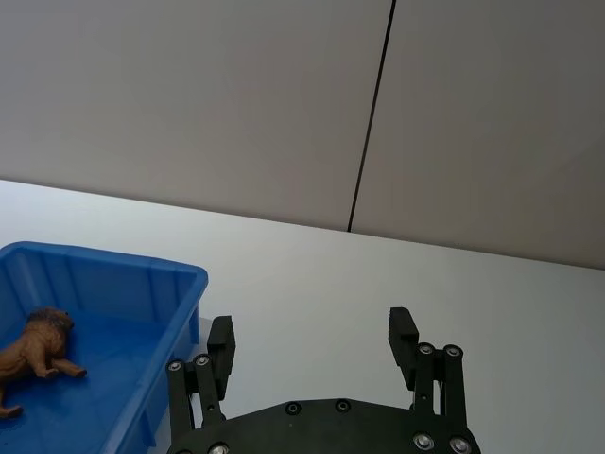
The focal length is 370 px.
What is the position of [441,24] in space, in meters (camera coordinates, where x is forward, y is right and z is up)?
(0.390, 0.149, 0.215)

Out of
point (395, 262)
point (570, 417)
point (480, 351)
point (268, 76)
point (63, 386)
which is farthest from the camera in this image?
point (395, 262)

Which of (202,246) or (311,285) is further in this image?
(202,246)

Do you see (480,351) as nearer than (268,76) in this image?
Yes

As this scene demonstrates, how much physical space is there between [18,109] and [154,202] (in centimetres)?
21.7

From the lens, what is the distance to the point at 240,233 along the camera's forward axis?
501mm

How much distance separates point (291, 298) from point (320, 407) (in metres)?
0.29

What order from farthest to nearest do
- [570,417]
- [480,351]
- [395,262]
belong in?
[395,262], [480,351], [570,417]

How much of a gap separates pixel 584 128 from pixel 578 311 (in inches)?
8.37

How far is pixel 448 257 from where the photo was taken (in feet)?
1.64

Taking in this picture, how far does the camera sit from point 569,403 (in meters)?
0.33

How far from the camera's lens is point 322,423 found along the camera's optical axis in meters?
0.11

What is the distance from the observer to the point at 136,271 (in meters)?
0.32

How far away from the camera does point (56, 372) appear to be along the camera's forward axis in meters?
0.27

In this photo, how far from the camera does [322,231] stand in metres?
0.53

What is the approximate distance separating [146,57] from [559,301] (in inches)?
22.92

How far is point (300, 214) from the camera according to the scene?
1.751 feet

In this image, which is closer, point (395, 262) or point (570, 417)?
point (570, 417)

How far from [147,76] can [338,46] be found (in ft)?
0.78

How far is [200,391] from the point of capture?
0.14m

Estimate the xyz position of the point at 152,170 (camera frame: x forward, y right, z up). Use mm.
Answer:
(530, -211, 81)

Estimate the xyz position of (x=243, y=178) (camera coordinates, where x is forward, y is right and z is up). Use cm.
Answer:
(51.8, -8.0, 6.8)

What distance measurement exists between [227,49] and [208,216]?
220 mm
